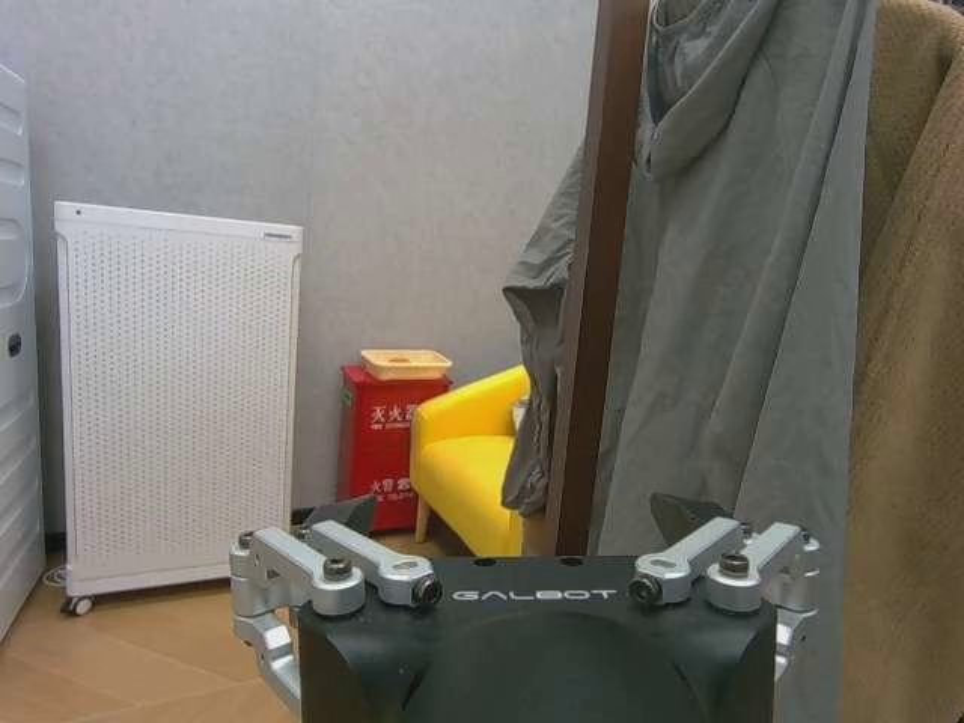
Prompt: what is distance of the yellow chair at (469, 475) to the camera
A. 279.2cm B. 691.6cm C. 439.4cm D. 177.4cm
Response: D.

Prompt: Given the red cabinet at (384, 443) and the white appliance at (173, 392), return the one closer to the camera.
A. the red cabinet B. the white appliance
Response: B.

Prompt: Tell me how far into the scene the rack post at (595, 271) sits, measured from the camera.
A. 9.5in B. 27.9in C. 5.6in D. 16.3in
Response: B.

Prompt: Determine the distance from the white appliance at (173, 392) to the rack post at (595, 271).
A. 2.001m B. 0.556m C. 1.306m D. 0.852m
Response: C.

